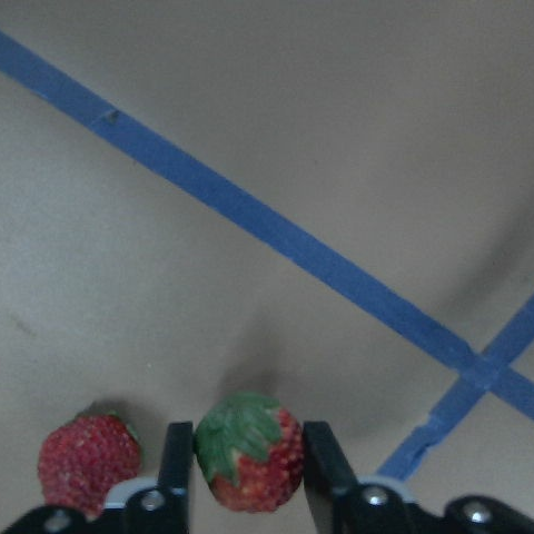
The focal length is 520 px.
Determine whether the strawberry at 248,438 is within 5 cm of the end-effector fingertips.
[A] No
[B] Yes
[B]
